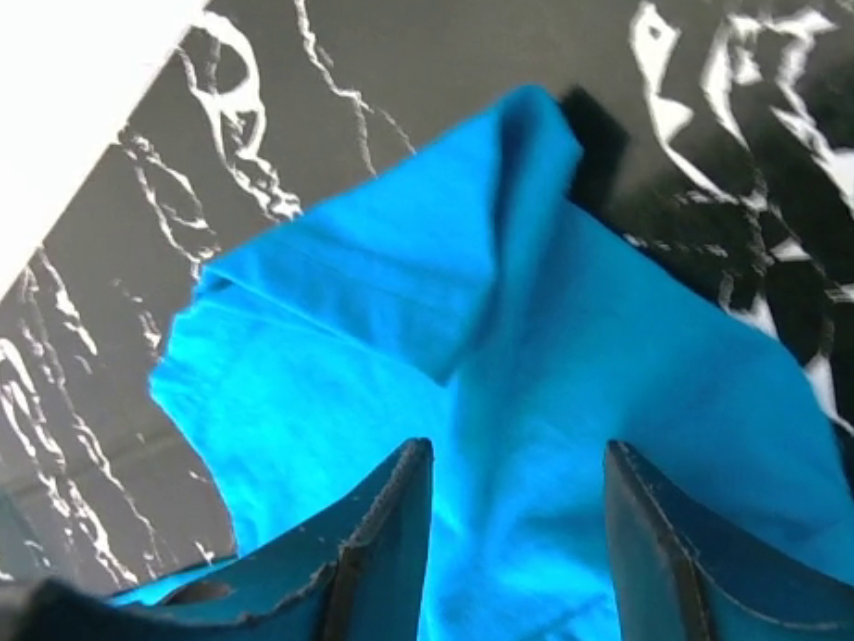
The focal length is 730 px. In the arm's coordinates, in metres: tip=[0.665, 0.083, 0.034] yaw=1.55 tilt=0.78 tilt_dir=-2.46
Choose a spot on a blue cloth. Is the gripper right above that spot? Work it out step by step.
Blue cloth: pixel (449, 304)
Where the gripper would land: (540, 438)
Gap right in the image ≈ -0.012 m
Gap up in the image ≈ 0.031 m
Image right, in the arm's axes = (cos(yaw), sin(yaw)) = (cos(1.55), sin(1.55)) = (0.021, 1.000)
Image up, in the arm's axes = (-sin(yaw), cos(yaw)) = (-1.000, 0.021)
Move = gap right · image right + gap up · image up = -0.012 · (0.021, 1.000) + 0.031 · (-1.000, 0.021) = (-0.031, -0.011) m
Goal = tip + move = (0.665, 0.083) + (-0.031, -0.011) = (0.634, 0.072) m
Distance to move = √((-0.031)² + (-0.011)²) = 0.033 m
Lined up (within 0.02 m)? 0.033 ≥ 0.02, so no
